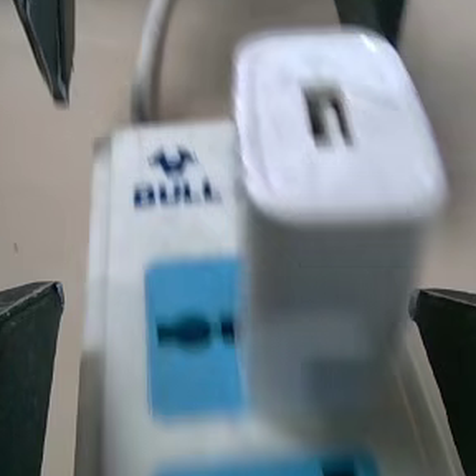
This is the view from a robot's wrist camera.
1. Find the true width of the white charger. No need to be exact. Don't use digits.
two centimetres
2. Measure longest side of the white charger. No need to be exact. Don't use digits.
six centimetres
